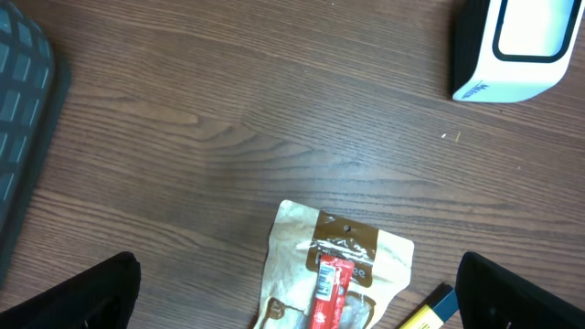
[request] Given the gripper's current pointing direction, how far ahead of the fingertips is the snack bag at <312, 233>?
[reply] 7.1 in.
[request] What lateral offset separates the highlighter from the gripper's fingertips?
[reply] Right 5.9 in.
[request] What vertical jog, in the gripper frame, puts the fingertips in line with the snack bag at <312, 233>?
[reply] Down 5.2 in.
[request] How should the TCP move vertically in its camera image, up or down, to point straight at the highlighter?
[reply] Down.
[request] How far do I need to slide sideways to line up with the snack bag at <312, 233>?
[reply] Right 0.7 in.
